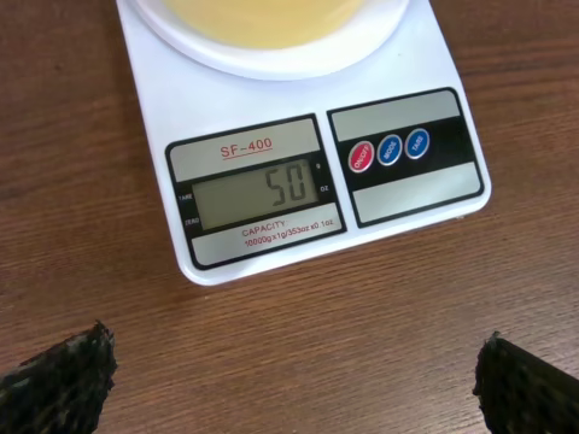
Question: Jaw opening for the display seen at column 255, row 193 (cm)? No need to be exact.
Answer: Maybe 2 cm.

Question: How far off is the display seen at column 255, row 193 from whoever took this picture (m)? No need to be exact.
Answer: It's 0.17 m away.

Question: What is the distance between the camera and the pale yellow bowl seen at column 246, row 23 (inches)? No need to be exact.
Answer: Looks like 6 in.

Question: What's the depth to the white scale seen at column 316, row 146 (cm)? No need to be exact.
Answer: 18 cm from the camera.

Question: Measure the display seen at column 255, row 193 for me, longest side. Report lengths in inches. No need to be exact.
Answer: close to 2 in

